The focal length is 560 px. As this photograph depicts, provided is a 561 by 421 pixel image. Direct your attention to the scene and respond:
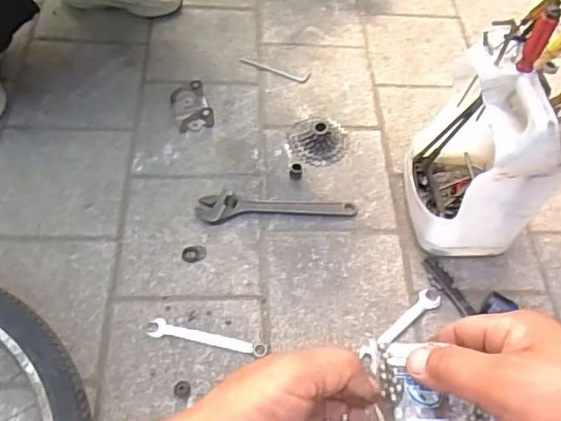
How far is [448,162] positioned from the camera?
1086mm

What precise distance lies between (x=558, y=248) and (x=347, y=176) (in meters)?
0.408

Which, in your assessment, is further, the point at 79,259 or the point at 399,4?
the point at 399,4

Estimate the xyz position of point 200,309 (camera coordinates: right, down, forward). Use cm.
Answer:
(-12.7, 15.8, 88.9)

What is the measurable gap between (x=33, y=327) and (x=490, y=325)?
25.93 inches

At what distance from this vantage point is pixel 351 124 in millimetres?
1163

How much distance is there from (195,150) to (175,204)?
0.138m

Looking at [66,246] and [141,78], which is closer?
[66,246]

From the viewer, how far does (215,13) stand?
4.595ft

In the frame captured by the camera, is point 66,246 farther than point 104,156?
No

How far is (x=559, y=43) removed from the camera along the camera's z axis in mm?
774

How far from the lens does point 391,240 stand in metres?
0.983

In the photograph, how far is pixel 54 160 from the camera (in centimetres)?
106.4

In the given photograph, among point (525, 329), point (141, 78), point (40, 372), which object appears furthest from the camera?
point (141, 78)

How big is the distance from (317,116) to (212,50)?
0.332 m

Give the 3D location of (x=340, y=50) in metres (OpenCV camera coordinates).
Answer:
(0.144, -0.382, 1.325)

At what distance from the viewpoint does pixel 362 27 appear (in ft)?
4.593

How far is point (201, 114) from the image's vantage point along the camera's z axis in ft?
3.618

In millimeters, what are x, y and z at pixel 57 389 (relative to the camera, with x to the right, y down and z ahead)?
(-289, 232, 726)

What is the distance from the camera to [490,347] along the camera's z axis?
0.325m

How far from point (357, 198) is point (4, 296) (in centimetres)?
60.8

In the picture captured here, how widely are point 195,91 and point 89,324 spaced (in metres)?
0.542

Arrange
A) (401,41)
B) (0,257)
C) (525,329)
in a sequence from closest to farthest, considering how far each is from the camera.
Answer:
(525,329), (0,257), (401,41)
